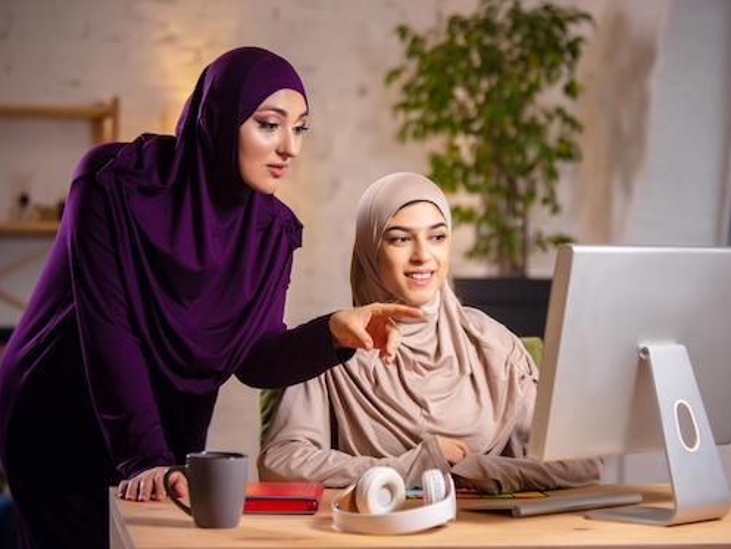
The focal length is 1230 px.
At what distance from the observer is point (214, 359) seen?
2.12m

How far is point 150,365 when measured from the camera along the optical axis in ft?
6.90

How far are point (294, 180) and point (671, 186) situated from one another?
1642 millimetres

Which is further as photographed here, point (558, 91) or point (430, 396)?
point (558, 91)

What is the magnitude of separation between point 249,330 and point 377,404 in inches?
10.1

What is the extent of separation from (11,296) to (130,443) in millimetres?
3423

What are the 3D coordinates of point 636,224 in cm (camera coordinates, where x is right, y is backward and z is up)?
(100, -455, 19)

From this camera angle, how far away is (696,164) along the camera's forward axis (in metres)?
4.53

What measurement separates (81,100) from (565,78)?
203 cm

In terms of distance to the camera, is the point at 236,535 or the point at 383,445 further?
the point at 383,445

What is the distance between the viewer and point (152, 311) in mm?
2067

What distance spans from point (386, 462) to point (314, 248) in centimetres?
338

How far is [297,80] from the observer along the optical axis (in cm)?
208

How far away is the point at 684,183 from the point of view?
455 cm

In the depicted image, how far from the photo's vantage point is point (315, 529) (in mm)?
1658

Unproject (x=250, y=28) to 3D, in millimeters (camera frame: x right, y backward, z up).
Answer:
(-490, -5296, 1050)

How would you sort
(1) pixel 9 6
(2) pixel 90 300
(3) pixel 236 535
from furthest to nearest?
(1) pixel 9 6, (2) pixel 90 300, (3) pixel 236 535

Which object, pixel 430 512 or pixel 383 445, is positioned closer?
pixel 430 512

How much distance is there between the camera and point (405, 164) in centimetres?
548

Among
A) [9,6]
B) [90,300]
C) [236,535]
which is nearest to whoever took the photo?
[236,535]

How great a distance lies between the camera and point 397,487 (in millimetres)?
1687

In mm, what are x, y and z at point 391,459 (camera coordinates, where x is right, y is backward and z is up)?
(44, -2036, -306)

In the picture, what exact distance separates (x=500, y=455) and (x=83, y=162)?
35.6 inches
